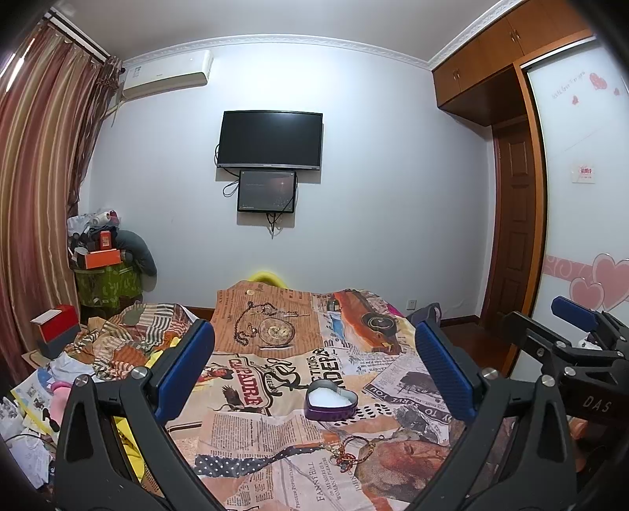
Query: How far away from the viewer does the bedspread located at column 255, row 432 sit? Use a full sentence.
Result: Measured from the camera, the bedspread located at column 255, row 432 is 1 foot away.
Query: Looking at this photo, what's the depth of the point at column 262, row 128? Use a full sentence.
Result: Along the camera's viewing axis, the point at column 262, row 128 is 5 feet out.
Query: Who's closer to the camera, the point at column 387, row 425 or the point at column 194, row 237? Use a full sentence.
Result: Of the point at column 387, row 425 and the point at column 194, row 237, the one in front from the camera's view is the point at column 387, row 425.
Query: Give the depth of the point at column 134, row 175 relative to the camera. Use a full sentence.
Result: The z-distance from the camera to the point at column 134, row 175 is 5 feet.
